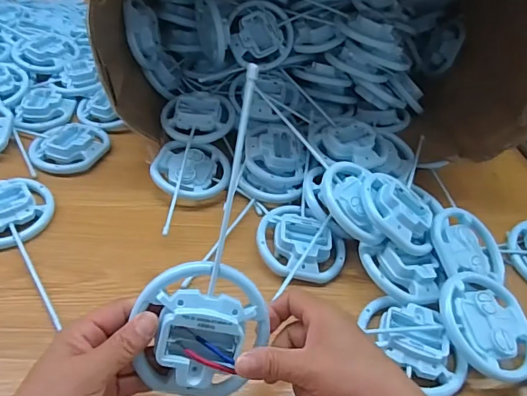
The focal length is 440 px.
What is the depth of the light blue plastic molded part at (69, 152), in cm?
62.0
